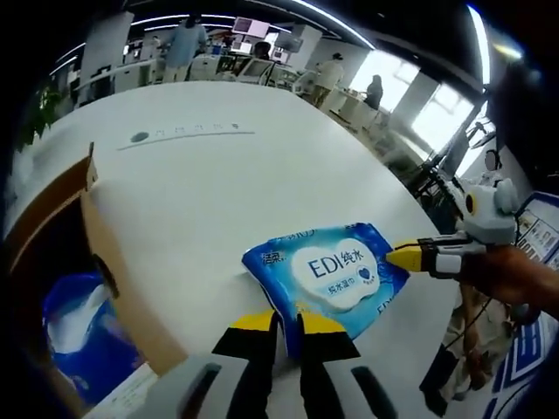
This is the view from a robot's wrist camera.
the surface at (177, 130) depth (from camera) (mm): 283
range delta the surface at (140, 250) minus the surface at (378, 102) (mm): -2892
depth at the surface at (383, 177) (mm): 474
